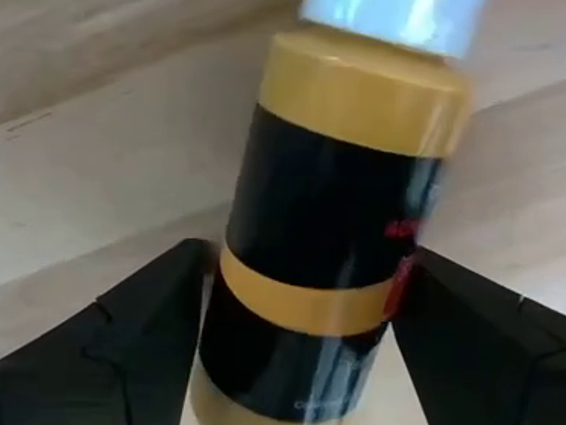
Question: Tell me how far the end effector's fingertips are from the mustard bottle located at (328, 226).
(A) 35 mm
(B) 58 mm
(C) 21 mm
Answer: (A) 35 mm

